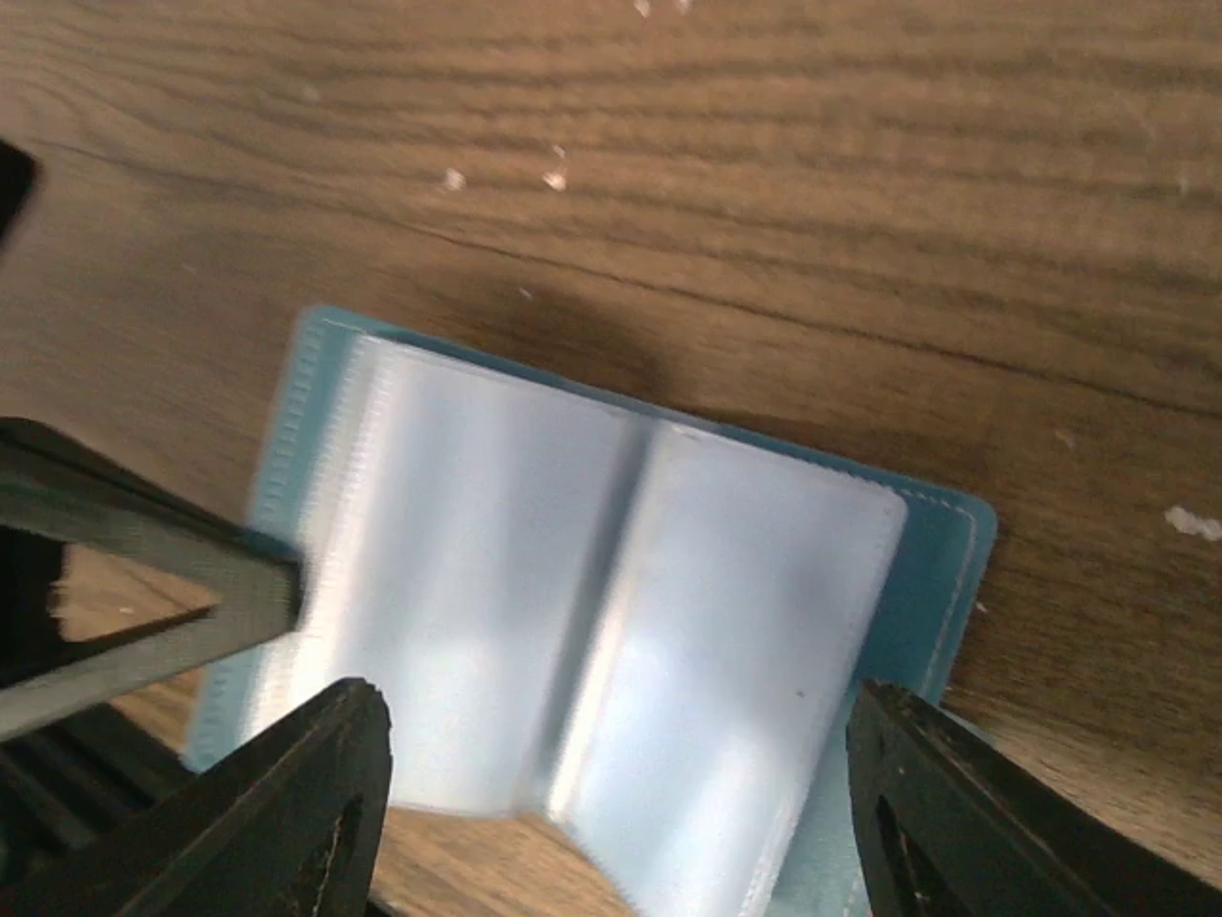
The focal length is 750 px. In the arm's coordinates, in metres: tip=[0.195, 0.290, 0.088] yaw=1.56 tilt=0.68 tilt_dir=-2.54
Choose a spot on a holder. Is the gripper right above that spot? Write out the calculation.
Holder: at (631, 612)
Where the gripper would land: (738, 661)
Error right in the image: about -0.025 m
Error up in the image: about 0.008 m
Image right, in the arm's axes = (cos(yaw), sin(yaw)) = (cos(1.56), sin(1.56)) = (0.011, 1.000)
Image up, in the arm's axes = (-sin(yaw), cos(yaw)) = (-1.000, 0.011)
Move = error right * image right + error up * image up = -0.025 * (0.011, 1.000) + 0.008 * (-1.000, 0.011) = (-0.008, -0.025) m
Goal = tip + move = (0.195, 0.290) + (-0.008, -0.025) = (0.187, 0.265) m
Length of the move = sqrt((-0.008)^2 + (-0.025)^2) = 0.026 m
Lined up (within 0.02 m)? 0.026 >= 0.02, so no
